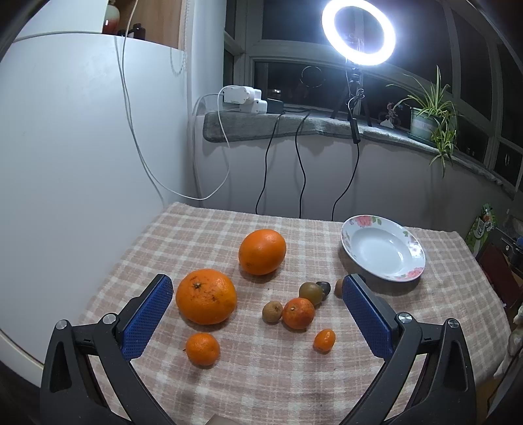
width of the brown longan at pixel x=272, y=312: 0.024m
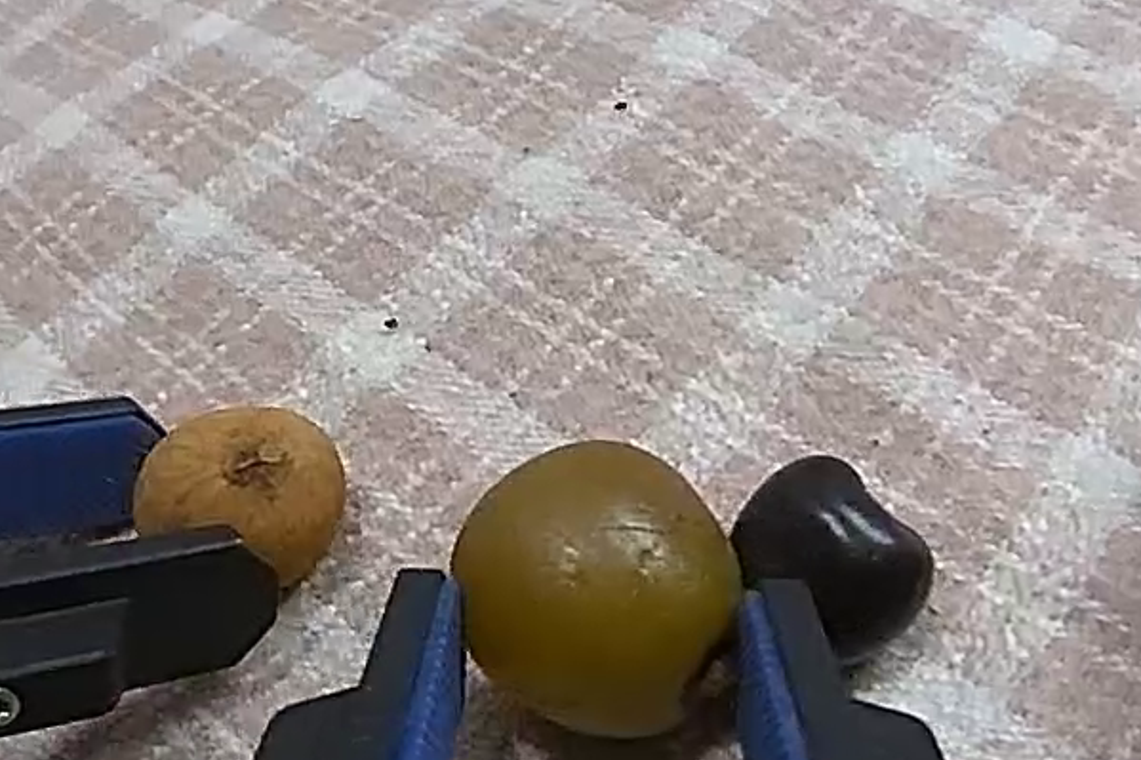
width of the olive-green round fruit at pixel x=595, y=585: 0.030m
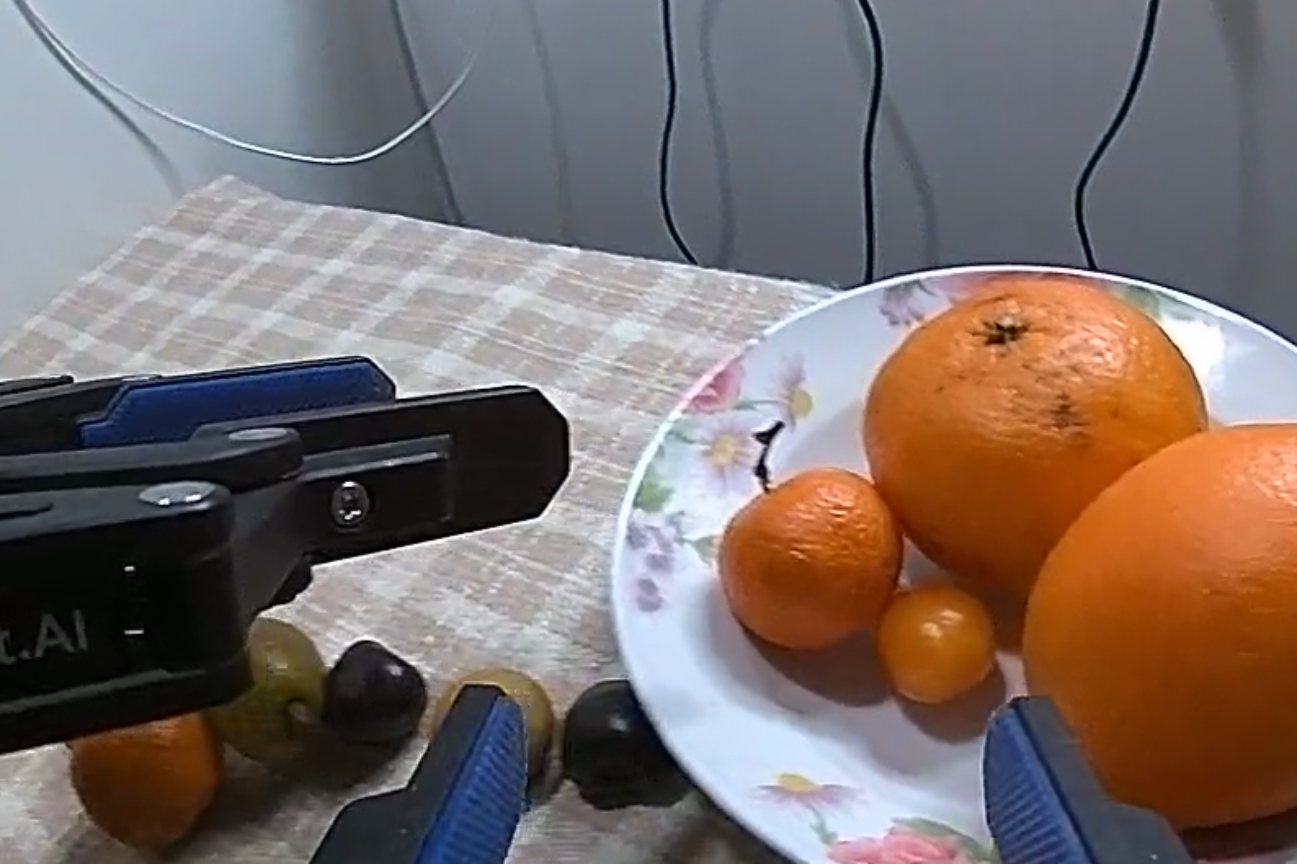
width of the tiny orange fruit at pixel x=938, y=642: 0.023m
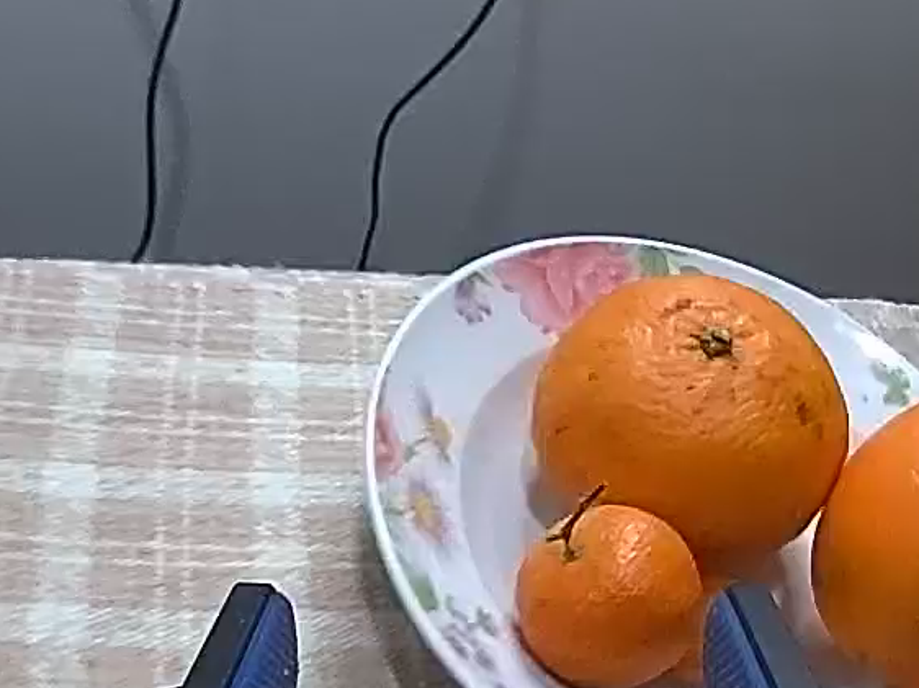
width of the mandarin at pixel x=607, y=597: 0.038m
